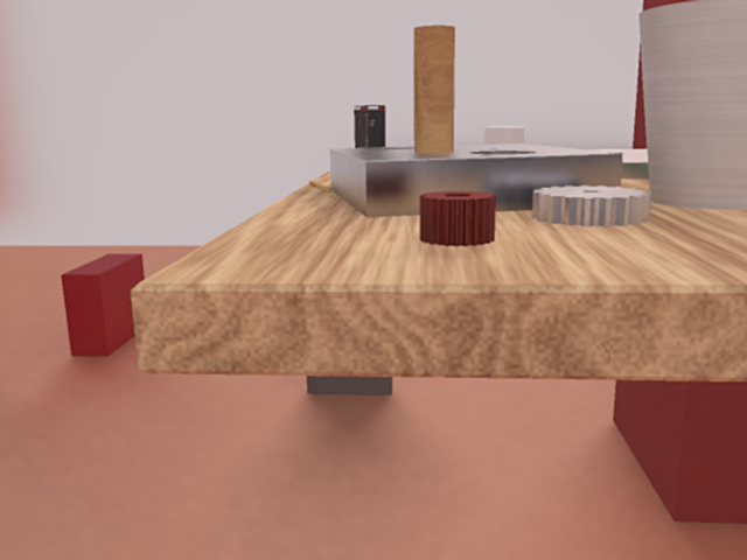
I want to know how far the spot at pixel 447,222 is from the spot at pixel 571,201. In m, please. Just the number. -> 0.074
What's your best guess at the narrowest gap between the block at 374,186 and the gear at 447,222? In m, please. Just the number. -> 0.056
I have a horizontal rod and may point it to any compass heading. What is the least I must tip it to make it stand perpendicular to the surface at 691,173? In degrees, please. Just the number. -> 8
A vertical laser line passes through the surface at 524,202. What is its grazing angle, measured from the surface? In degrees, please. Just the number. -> 0
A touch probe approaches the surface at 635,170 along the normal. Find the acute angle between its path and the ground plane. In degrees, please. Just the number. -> 0
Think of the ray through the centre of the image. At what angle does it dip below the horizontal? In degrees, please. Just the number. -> 14
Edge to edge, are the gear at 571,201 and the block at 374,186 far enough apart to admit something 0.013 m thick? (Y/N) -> N
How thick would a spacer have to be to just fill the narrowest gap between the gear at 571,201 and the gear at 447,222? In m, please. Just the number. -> 0.044
